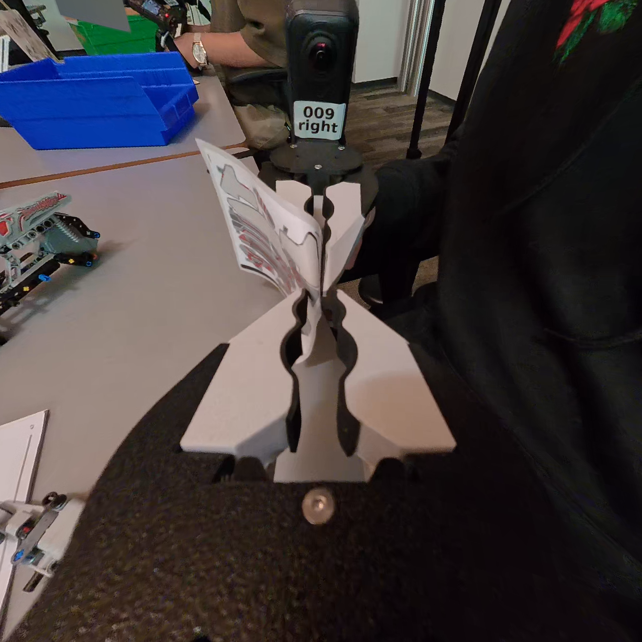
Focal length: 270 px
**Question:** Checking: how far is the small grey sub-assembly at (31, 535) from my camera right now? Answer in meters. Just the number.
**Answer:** 0.147

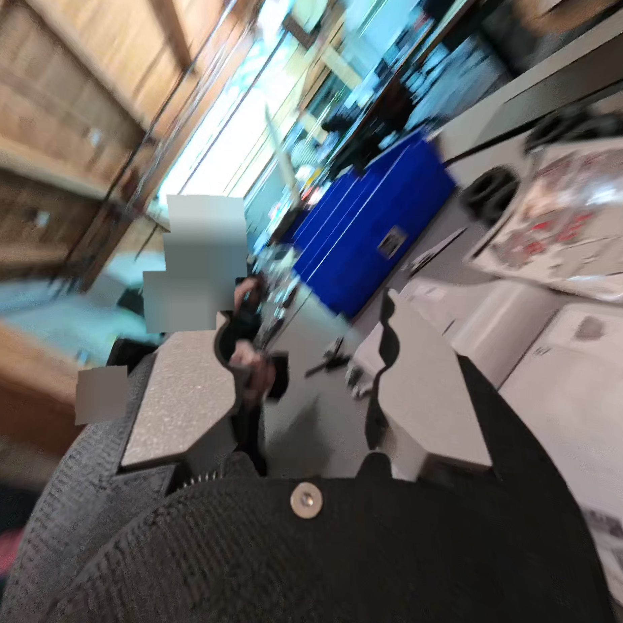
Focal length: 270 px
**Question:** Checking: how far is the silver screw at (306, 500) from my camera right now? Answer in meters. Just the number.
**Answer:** 0.052

